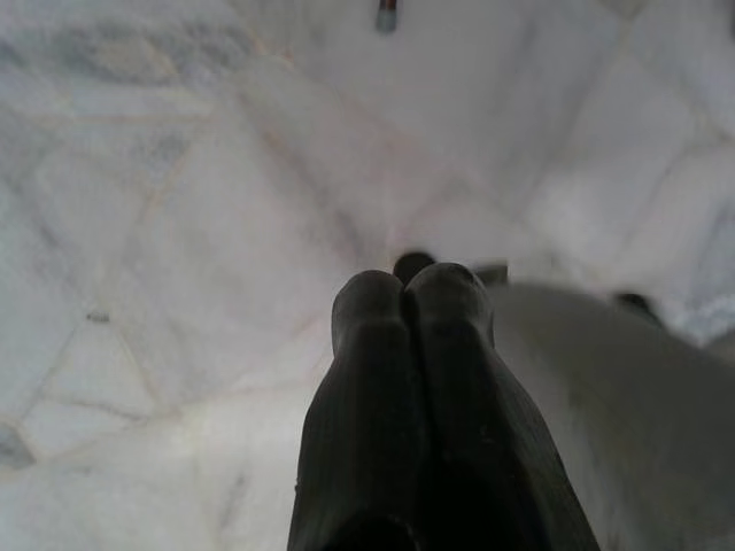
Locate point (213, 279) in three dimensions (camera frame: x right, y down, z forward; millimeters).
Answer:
(-209, 7, 618)

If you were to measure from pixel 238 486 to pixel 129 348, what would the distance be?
9.55 inches

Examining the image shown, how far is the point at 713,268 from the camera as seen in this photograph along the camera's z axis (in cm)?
61.6

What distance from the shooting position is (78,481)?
25.49 inches

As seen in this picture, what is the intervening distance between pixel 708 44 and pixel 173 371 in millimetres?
823

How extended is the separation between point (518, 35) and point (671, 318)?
16.77 inches

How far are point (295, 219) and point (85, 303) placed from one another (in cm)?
30.9

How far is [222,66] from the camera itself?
594 millimetres

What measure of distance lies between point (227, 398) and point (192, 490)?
0.145 meters

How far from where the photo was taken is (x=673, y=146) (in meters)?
0.601

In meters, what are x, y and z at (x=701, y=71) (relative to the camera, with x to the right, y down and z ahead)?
(0.428, -0.262, 0.594)

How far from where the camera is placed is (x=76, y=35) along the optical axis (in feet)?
1.956

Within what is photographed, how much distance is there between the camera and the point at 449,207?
0.604 metres

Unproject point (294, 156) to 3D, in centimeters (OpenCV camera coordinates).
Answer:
(-9.8, -15.3, 60.1)

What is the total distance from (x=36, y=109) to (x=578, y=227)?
0.728m

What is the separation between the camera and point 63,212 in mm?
614

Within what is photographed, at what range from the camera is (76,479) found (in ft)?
2.123

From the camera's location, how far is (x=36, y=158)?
1.998 feet
